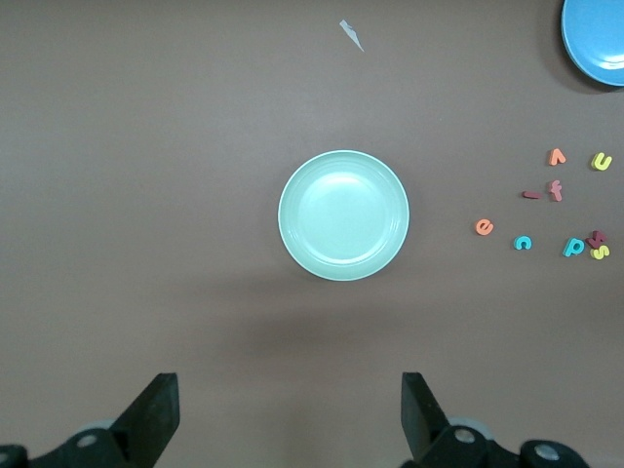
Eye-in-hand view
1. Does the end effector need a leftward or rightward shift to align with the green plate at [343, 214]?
Right, that's it.
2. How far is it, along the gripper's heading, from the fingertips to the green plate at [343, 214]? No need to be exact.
43cm in the pointing direction.
